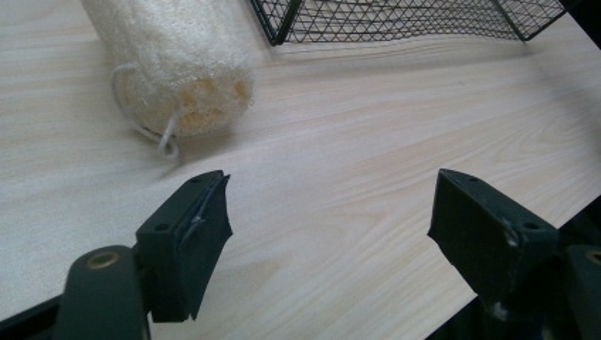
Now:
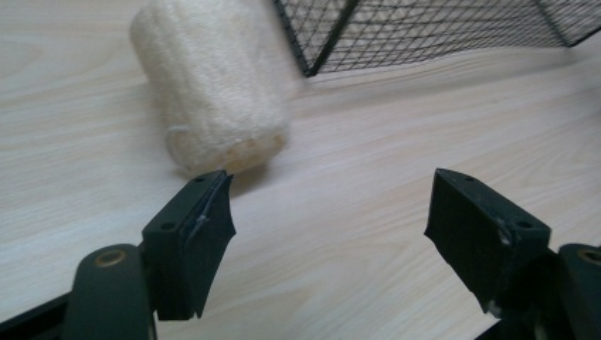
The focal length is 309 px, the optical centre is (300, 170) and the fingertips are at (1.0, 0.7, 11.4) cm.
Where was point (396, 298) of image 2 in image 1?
[374, 269]
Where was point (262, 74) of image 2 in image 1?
[222, 15]
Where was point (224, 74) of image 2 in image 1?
[177, 5]
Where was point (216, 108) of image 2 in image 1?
[167, 39]
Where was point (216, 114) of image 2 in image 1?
[167, 45]
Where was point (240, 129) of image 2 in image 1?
[195, 64]
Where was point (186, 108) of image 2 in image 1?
[133, 41]
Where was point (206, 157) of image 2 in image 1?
[157, 99]
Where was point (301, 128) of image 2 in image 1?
[269, 95]
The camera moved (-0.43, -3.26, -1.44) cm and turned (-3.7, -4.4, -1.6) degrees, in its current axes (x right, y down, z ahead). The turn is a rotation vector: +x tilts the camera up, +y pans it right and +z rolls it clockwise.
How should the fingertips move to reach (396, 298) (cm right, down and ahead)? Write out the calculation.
In image 1: (374, 269)
Lens distortion: small
Without the rotation = (374, 269) rotated by (3.7, 4.4, 1.6) degrees = (395, 252)
Parallax in y = 252 − 298 = -46 px
Pixels from centre = 252 − 170 = 82 px
Depth = (focal length × move down − pixels from centre × move ahead) / parallax = (309 × (-3.26) − 82 × (-1.44)) / (-46) = (-1007.34 − (-118.08)) / (-46) = -889.26 / (-46) = 19.3 cm
Right of the camera = (x − centre x) × depth / focal length = (396 − 300) × 19.3 / 309 = 6.0 cm
Down from the camera = (y − centre y) × depth / focal length = (298 − 170) × 19.3 / 309 = 8.0 cm
Offset = (right, down, depth) − fingertips = (6.0, 8.0, 19.3) − (1.0, 0.7, 11.4) = (5.0, 7.3, 7.9) cm
Would closing now pinch that exact spot? no
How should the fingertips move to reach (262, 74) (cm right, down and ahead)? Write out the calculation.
In image 1: (222, 15)
Lens distortion: small
Without the rotation = (222, 15) rotated by (3.7, 4.4, 1.6) degrees = (249, -10)
Parallax in y = -10 − 74 = -84 px
Pixels from centre = -10 − 170 = -180 px
Depth = (focal length × move down − pixels from centre × move ahead) / parallax = (309 × (-3.26) − (-180) × (-1.44)) / (-84) = (-1007.34 − 259.2) / (-84) = -1266.54 / (-84) = 15.1 cm
Right of the camera = (x − centre x) × depth / focal length = (262 − 300) × 15.1 / 309 = -1.9 cm
Down from the camera = (y − centre y) × depth / focal length = (74 − 170) × 15.1 / 309 = -4.7 cm
Offset = (right, down, depth) − fingertips = (-1.9, -4.7, 15.1) − (1.0, 0.7, 11.4) = (-2.9, -5.4, 3.7) cm
Would closing now pinch that exact spot? no
